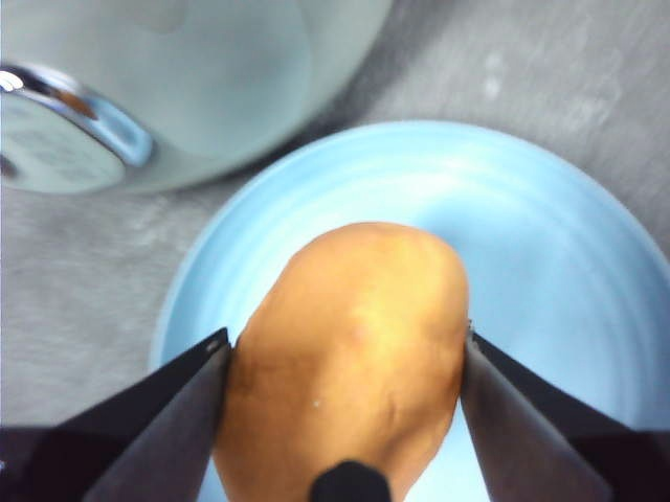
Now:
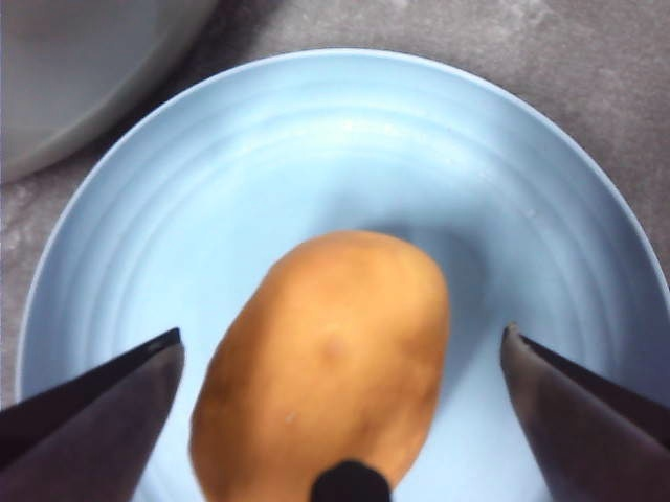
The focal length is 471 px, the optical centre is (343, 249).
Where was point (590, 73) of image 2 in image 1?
[643, 164]
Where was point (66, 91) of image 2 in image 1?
[243, 130]
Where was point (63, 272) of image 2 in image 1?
[203, 268]
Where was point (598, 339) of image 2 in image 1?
[637, 376]
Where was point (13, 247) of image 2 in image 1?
[147, 243]
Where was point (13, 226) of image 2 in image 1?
[150, 226]
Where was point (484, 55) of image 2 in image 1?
[557, 138]
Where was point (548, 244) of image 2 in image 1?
[601, 294]
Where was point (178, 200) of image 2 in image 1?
[298, 222]
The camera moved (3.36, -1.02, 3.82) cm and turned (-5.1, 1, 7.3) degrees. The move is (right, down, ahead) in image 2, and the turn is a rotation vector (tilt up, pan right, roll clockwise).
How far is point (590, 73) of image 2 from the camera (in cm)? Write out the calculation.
Match in image 1: (643, 164)
Lens distortion: small
With the camera's turn undone = (643, 164) rotated by (5.1, -1, -7.3) degrees = (623, 83)
Shift in x = 623 - 590 = 33 px
Pixels from centre = 623 - 343 = 280 px
Depth = (focal length * move right - pixels from centre * move ahead) / shift = (471 * 3.36 - 280 * 3.82) / 33 = (1582.56 - 1069.6) / 33 = 512.96 / 33 = 15.5 cm
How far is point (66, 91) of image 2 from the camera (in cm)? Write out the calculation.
Match in image 1: (243, 130)
Lens distortion: small
With the camera's turn undone = (243, 130) rotated by (5.1, -1, -7.3) degrees = (214, 99)
Shift in x = 214 - 66 = 148 px
Pixels from centre = 214 - 343 = -129 px
Depth = (focal length * move right - pixels from centre * move ahead) / shift = (471 * 3.36 - (-129) * 3.82) / 148 = (1582.56 - (-492.78)) / 148 = 2075.34 / 148 = 14.0 cm
